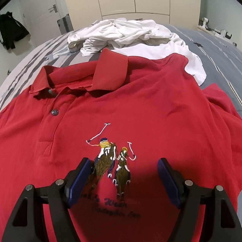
[request] how much further is the spot at pixel (110, 82) than the spot at pixel (204, 116) from the cam
(Unit: cm)
[reply] Close to 4.0cm.
[request] Estimate how far from the lens the spot at pixel (207, 77) is. (Unit: cm)
[reply] Close to 19.4cm.
[request] How far away does the spot at pixel (94, 185) sit from the point where this was shot, in cm?
[reply] 10.1cm.
[request] Judging from the image, how far is the red polo shirt at pixel (142, 104) from the spot at pixel (124, 157), in cm?
[reply] Around 7.6cm.
[request] What's the distance to the red polo shirt at pixel (142, 104) from the camera position, in cm?
[reply] About 15.3cm.
